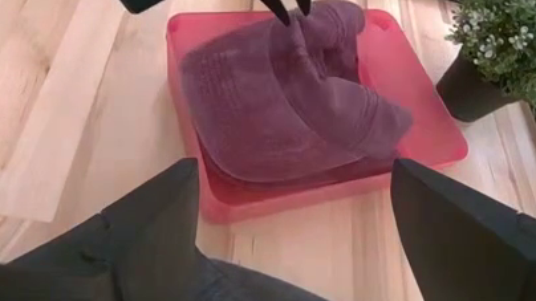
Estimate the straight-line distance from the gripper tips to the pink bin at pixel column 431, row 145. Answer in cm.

32.7 cm

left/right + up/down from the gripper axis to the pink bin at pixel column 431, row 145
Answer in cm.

right by 15.0 cm, down by 12.0 cm

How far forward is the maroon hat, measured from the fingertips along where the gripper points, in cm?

22.1 cm

